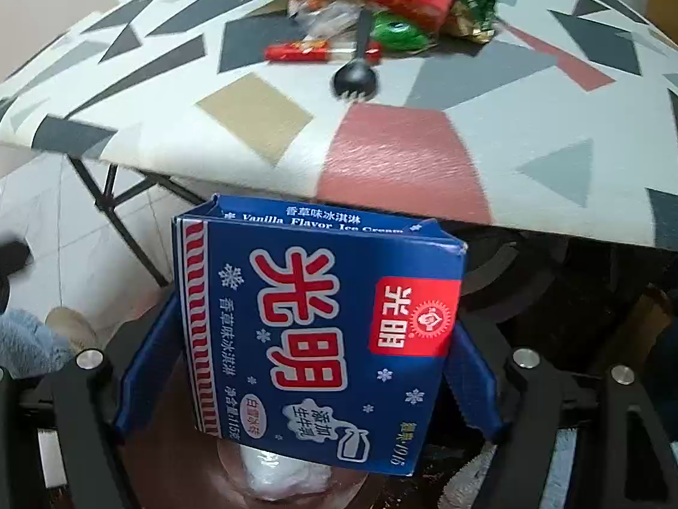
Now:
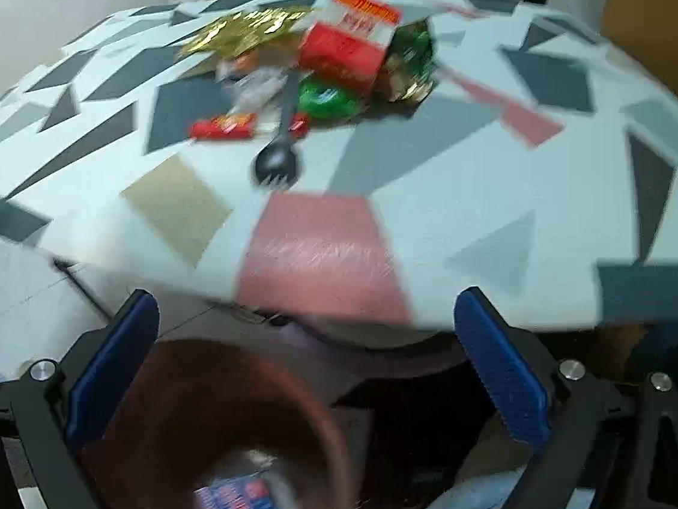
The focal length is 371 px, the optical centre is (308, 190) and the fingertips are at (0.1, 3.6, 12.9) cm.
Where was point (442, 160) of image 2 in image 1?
[508, 91]
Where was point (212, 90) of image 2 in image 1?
[282, 24]
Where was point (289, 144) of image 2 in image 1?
[367, 64]
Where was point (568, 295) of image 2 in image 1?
[625, 215]
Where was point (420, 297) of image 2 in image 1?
[496, 197]
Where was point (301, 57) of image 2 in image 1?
out of view
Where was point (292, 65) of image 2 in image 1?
[362, 5]
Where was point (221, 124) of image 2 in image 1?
[298, 48]
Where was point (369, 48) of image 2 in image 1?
out of view
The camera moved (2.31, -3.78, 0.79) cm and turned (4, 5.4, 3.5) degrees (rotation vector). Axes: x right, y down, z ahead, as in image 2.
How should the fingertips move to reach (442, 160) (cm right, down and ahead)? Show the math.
In image 1: (508, 91)
Lens distortion: too large to triangulate
Estimated depth ≈ 21.6 cm
Right of the camera ≈ 8.3 cm
Down from the camera ≈ -1.9 cm
Offset = (right, down, depth) - fingertips = (8.3, -1.9, 21.6) - (0.1, 3.6, 12.9) = (8.2, -5.5, 8.7) cm
Between the fingers? no
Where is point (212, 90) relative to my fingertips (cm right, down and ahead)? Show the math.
In image 1: (282, 24)
Lens distortion: too large to triangulate
Estimated depth ≈ 32.0 cm
Right of the camera ≈ -8.7 cm
Down from the camera ≈ -9.1 cm
Offset = (right, down, depth) - fingertips = (-8.7, -9.1, 32.0) - (0.1, 3.6, 12.9) = (-8.8, -12.7, 19.1) cm
Between the fingers? no
